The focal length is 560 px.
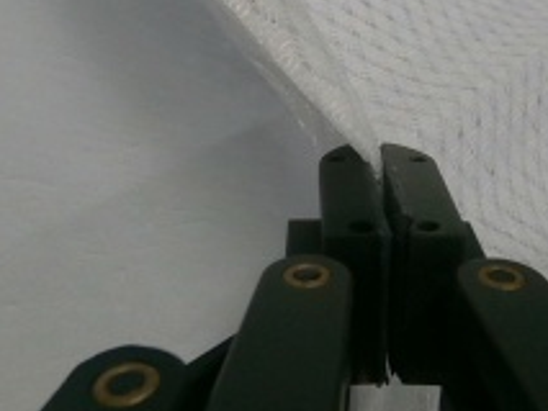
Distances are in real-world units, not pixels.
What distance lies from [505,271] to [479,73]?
0.096 metres

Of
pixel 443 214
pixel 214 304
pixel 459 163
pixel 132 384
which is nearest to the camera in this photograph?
pixel 132 384

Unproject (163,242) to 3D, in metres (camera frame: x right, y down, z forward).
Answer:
(-0.022, 0.008, 0.117)

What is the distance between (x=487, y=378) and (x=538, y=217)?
94mm

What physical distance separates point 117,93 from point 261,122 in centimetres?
3.2

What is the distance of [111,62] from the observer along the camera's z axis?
128mm

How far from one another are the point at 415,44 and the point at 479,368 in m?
0.107

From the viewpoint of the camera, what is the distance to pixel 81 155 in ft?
0.390

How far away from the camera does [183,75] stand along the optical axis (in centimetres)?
13.1

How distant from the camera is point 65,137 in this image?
120mm

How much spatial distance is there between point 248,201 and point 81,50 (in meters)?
0.049

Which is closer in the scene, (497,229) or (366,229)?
(366,229)

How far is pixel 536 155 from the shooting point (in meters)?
0.152

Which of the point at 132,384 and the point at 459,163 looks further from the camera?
the point at 459,163

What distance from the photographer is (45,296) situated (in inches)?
4.27

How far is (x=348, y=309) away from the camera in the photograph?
69 mm

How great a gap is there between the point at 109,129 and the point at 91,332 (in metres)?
0.042

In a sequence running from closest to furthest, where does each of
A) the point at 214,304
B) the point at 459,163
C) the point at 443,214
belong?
the point at 443,214
the point at 214,304
the point at 459,163

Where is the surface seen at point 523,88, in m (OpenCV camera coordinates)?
(0.073, -0.034, 0.157)

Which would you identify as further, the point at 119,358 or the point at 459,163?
the point at 459,163

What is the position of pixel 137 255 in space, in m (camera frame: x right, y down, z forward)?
(-0.027, 0.010, 0.115)

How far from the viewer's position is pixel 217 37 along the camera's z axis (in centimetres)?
13.3

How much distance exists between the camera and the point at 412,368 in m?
0.083
